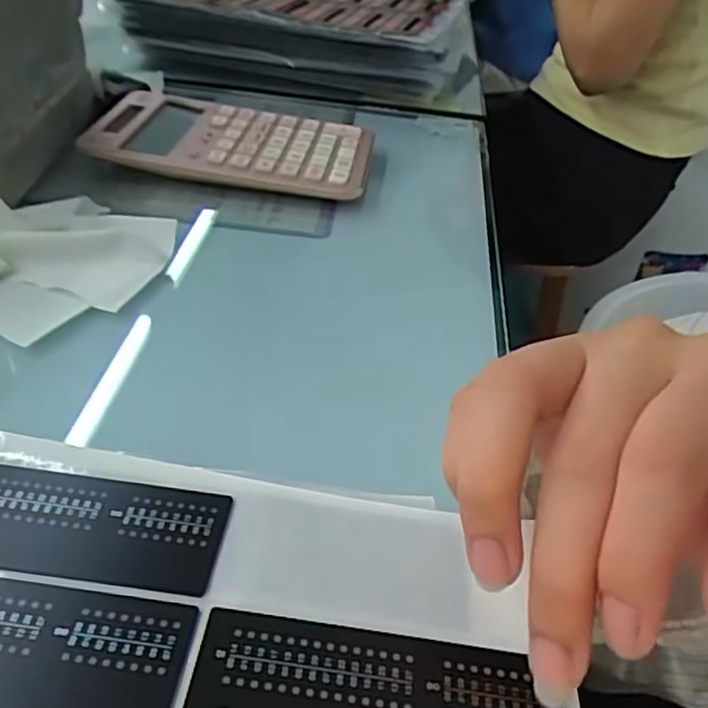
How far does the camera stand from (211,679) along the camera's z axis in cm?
17.5

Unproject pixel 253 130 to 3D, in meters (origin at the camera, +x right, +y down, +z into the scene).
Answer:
(-0.067, -0.148, 0.463)

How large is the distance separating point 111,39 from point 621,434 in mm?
592

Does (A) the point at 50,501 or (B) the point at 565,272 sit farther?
(B) the point at 565,272

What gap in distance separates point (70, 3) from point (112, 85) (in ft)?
0.19

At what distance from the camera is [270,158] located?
433mm

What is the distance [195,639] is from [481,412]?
0.314 ft

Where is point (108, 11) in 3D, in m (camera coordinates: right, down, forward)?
(-0.204, -0.285, 0.578)

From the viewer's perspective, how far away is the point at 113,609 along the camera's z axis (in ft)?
0.61

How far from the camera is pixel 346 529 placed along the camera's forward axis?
0.21m

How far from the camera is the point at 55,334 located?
1.005 feet

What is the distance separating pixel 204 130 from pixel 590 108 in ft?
2.12

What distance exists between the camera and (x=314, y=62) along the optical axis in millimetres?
555

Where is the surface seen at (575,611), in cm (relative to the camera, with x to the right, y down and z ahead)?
(5.0, 5.9, 15.8)

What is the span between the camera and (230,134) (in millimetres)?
455

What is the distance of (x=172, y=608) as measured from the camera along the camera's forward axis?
0.619 ft

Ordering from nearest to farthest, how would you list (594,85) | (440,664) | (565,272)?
1. (440,664)
2. (594,85)
3. (565,272)

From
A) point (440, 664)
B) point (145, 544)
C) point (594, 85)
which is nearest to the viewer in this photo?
point (440, 664)

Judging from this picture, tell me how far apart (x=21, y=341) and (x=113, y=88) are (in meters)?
0.28

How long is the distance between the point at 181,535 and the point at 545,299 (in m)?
0.94

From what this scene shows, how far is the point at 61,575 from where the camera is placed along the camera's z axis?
0.637 feet
